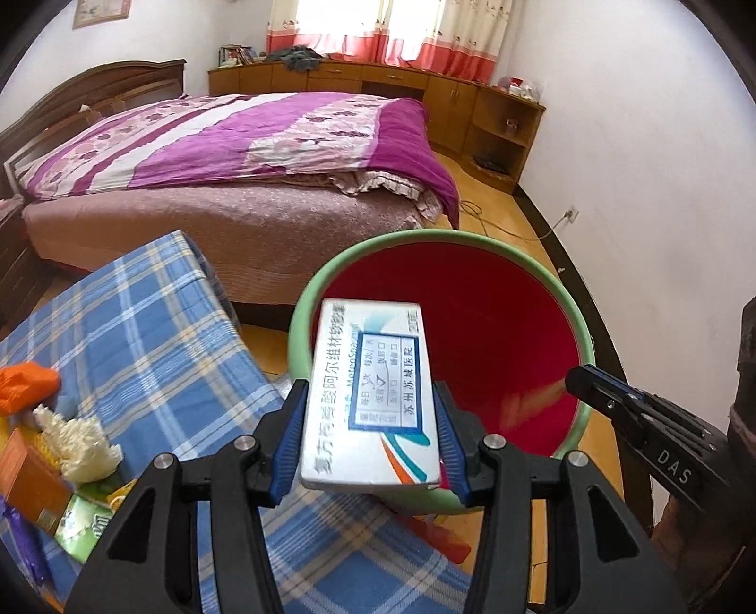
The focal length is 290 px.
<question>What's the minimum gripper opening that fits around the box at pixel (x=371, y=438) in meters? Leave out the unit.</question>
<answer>0.048</answer>
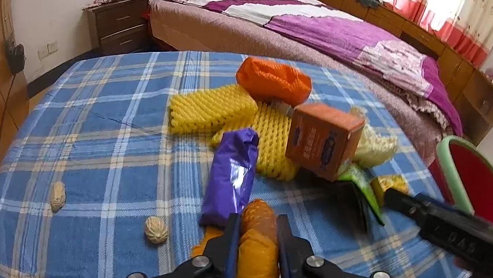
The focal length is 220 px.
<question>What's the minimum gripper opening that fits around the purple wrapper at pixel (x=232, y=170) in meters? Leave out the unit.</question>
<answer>0.031</answer>
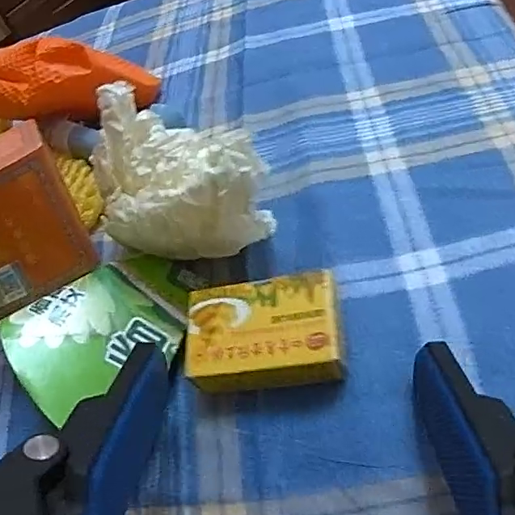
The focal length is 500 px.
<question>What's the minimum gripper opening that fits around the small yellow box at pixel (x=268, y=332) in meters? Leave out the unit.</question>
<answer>0.028</answer>
